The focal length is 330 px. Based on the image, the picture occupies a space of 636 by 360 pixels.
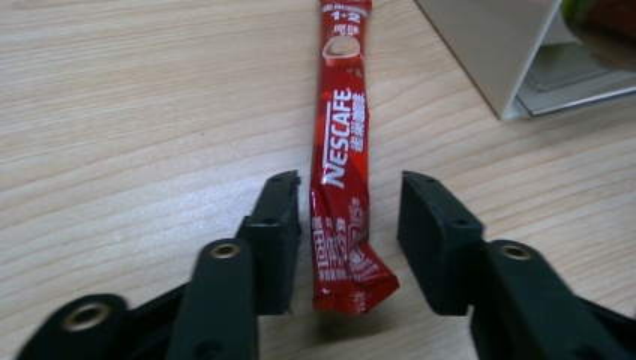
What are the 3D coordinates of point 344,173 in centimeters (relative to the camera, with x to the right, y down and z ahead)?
(0.8, -0.2, 10.5)

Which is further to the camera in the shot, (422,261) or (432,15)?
(432,15)

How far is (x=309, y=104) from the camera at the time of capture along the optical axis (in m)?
0.14

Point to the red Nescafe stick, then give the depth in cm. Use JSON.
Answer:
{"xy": [341, 164], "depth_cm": 10.6}

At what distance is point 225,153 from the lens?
4.94 inches

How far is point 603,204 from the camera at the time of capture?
0.12m

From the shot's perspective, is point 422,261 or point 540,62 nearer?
point 422,261

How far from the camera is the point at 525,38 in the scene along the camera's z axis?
0.11m

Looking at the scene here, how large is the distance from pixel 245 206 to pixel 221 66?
0.223ft

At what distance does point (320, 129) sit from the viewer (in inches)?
4.43

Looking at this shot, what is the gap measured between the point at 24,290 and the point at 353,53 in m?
0.14

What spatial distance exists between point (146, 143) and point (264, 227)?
8.1 centimetres

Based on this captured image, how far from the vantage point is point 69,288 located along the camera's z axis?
0.337 ft

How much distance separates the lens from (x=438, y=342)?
0.327 feet

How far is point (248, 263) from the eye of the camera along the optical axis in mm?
65

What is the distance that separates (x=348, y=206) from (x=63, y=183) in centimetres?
10.4

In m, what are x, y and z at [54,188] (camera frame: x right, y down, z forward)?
(-0.096, 0.003, 0.117)
